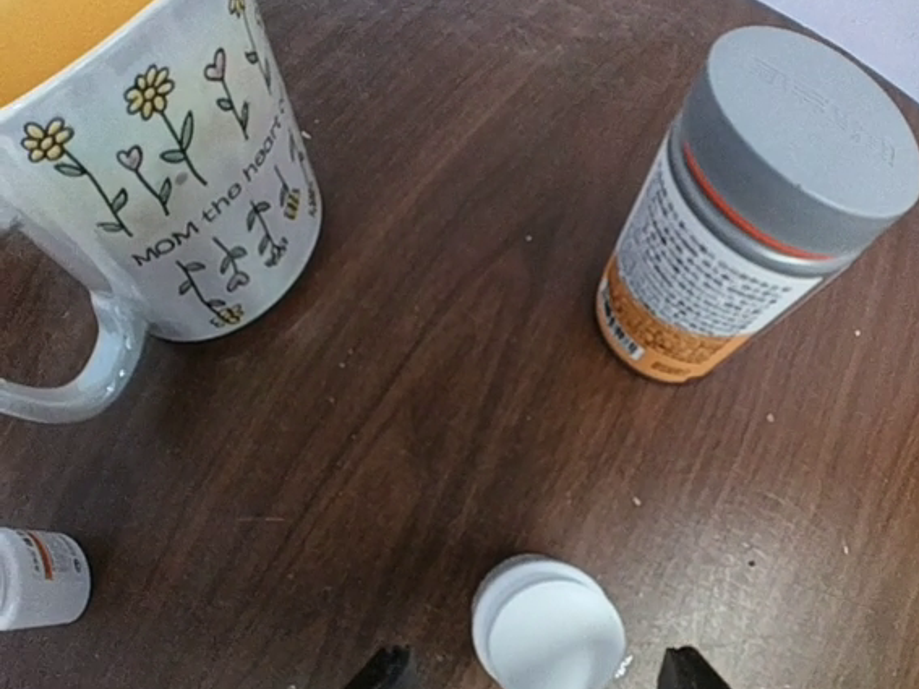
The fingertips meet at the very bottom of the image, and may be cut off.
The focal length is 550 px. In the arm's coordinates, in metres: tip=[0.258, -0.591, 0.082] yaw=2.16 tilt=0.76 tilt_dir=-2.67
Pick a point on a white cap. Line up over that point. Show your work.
White cap: at (548, 639)
Going straight down, the gripper lands at: (536, 669)
Offset right in the picture ≈ 0.003 m
Offset up in the picture ≈ 0.006 m
Picture right, in the arm's axes = (cos(yaw), sin(yaw)) = (cos(2.16), sin(2.16)) = (-0.556, 0.831)
Picture up, in the arm's axes = (-sin(yaw), cos(yaw)) = (-0.831, -0.556)
Move = offset right × picture right + offset up × picture up = 0.003 × (-0.556, 0.831) + 0.006 × (-0.831, -0.556) = (-0.007, -0.001) m
Target = tip + move = (0.258, -0.591) + (-0.007, -0.001) = (0.251, -0.592) m
Distance to move = √((-0.007)² + (-0.001)²) = 0.007 m
Lined up before the move (within 0.02 m)? 0.007 < 0.02, so yes
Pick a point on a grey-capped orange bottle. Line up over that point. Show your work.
Grey-capped orange bottle: at (786, 164)
Going straight down, the gripper lands at: (536, 669)
Offset right in the picture ≈ 0.038 m
Offset up in the picture ≈ 0.084 m
Picture right, in the arm's axes = (cos(yaw), sin(yaw)) = (cos(2.16), sin(2.16)) = (-0.556, 0.831)
Picture up, in the arm's axes = (-sin(yaw), cos(yaw)) = (-0.831, -0.556)
Move = offset right × picture right + offset up × picture up = 0.038 × (-0.556, 0.831) + 0.084 × (-0.831, -0.556) = (-0.091, -0.015) m
Target = tip + move = (0.258, -0.591) + (-0.091, -0.015) = (0.167, -0.606) m
Distance to move = √((-0.091)² + (-0.015)²) = 0.092 m
Lined up before the move (within 0.02 m)? 0.092 ≥ 0.02, so no
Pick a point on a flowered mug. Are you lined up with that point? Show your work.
Flowered mug: at (156, 172)
Going straight down, the gripper lands at: (536, 669)
Offset right in the picture ≈ -0.086 m
Offset up in the picture ≈ 0.095 m
Picture right, in the arm's axes = (cos(yaw), sin(yaw)) = (cos(2.16), sin(2.16)) = (-0.556, 0.831)
Picture up, in the arm's axes = (-sin(yaw), cos(yaw)) = (-0.831, -0.556)
Move = offset right × picture right + offset up × picture up = -0.086 × (-0.556, 0.831) + 0.095 × (-0.831, -0.556) = (-0.031, -0.124) m
Target = tip + move = (0.258, -0.591) + (-0.031, -0.124) = (0.227, -0.715) m
Distance to move = √((-0.031)² + (-0.124)²) = 0.128 m
Lined up (within 0.02 m)? 0.128 ≥ 0.02, so no
